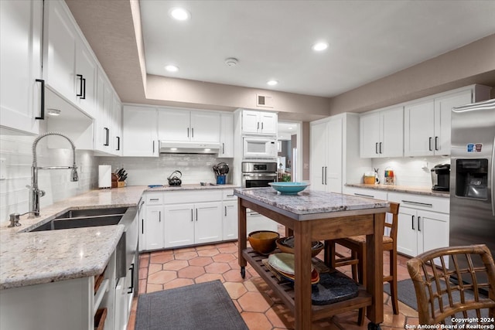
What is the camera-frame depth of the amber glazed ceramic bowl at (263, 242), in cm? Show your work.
Opposite edges: (247, 237), (279, 237)
Actual span across the line of sight ≈ 31.7 cm
Apparent span = 279 - 247 = 32 px
Focal length ≈ 240 px
Distance = focal length × actual span / apparent span = 240 × 31.7 / 32 = 237.8 cm
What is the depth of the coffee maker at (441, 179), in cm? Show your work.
Opposite edges: (440, 163), (440, 191)
Actual span across the line of sight ≈ 35.0 cm
Apparent span = 191 - 163 = 28 px
Distance = focal length × actual span / apparent span = 240 × 35.0 / 28 = 300.0 cm
